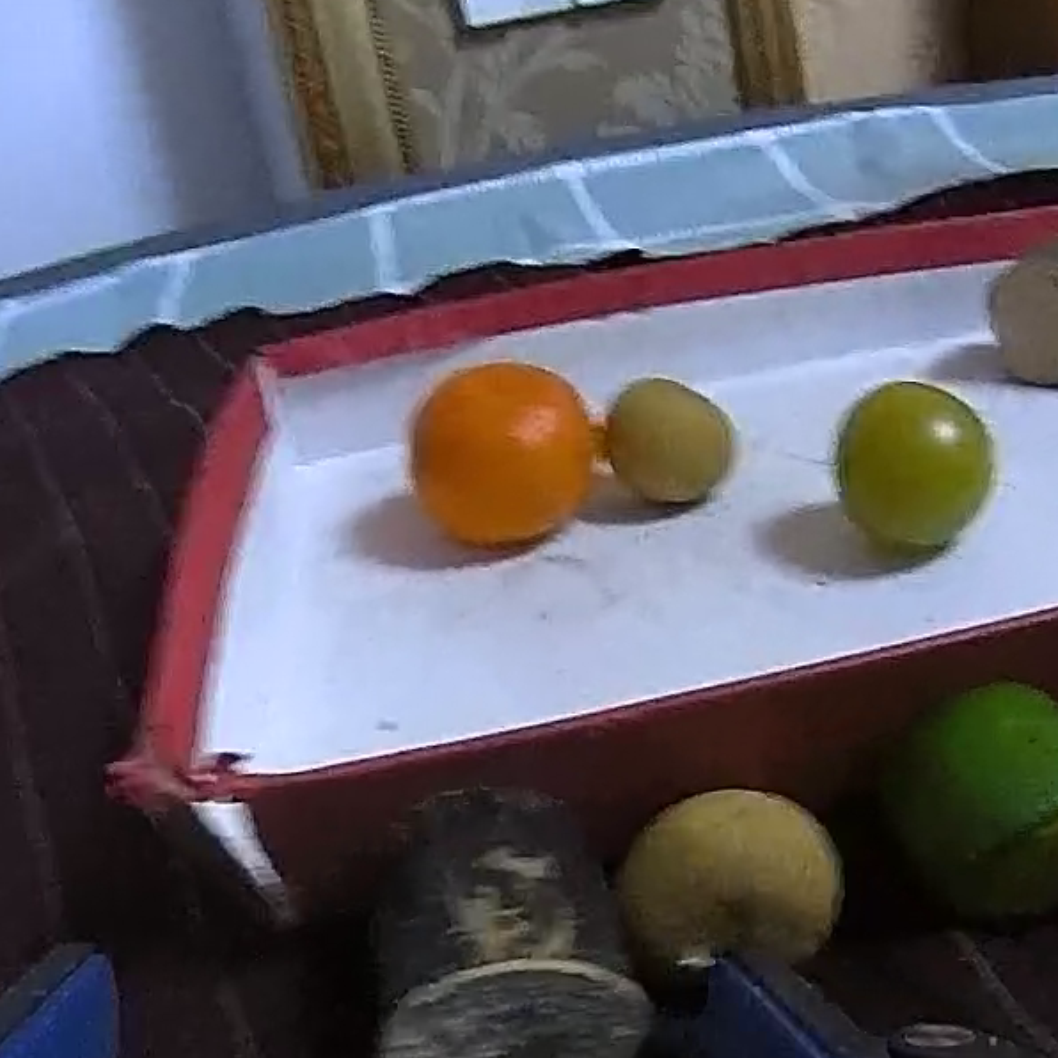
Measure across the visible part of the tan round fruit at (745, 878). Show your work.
Actual span ≈ 3.1 cm
Edge pixels: (616, 882), (841, 876)
Span in the image = √((841 - 616)² + (882 - 876)²) = 225 px
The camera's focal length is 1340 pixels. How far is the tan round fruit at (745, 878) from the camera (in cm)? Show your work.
Distance = focal length · actual span / span in the image = 1340 · 3.1 / 225 = 18.5 cm
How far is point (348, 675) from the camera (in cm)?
26.1
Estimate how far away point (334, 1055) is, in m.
0.184
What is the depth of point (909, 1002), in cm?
16.8
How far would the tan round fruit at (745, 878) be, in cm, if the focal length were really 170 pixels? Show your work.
Distance = focal length · actual span / span in the image = 170 · 3.1 / 225 = 2.3 cm
